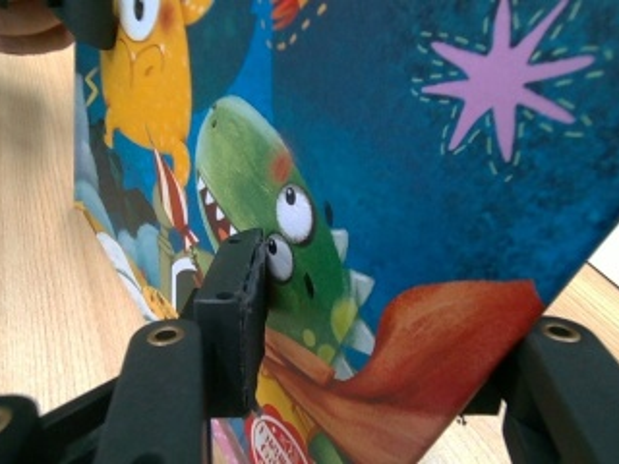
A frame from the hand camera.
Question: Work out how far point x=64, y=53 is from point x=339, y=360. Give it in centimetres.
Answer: Looks like 42.7 centimetres.

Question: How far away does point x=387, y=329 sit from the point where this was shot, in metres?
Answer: 0.076 metres or so.

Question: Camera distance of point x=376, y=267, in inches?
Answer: I'd estimate 3.0 inches.

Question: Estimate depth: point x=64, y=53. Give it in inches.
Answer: The camera is 15.2 inches from point x=64, y=53.

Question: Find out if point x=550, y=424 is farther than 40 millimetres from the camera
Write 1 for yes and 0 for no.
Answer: 1

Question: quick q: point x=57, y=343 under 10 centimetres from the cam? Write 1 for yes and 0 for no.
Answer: 0

